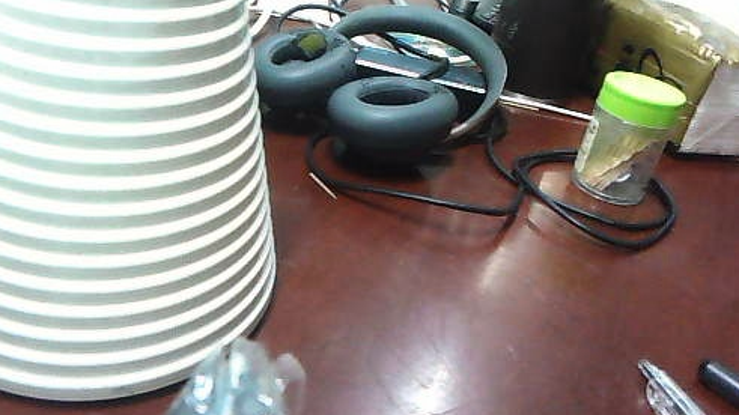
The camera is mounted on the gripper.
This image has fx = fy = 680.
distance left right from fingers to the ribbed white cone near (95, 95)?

It comes to 59 mm to the left.

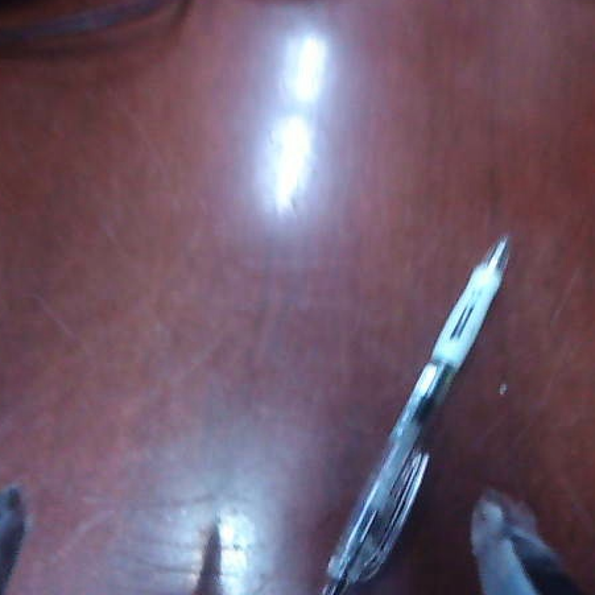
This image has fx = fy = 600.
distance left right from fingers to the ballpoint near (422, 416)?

It comes to 48 mm to the right.

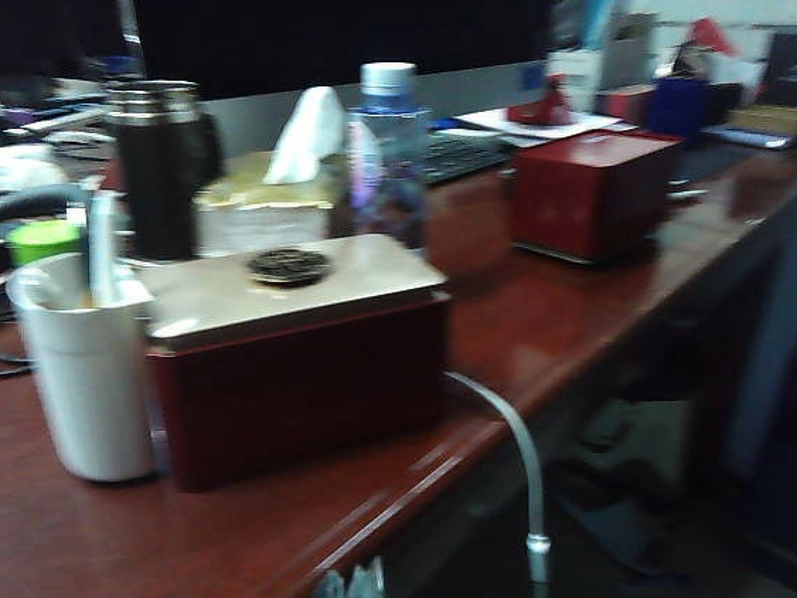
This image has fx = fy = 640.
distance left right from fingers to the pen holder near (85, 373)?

It comes to 142 mm to the left.

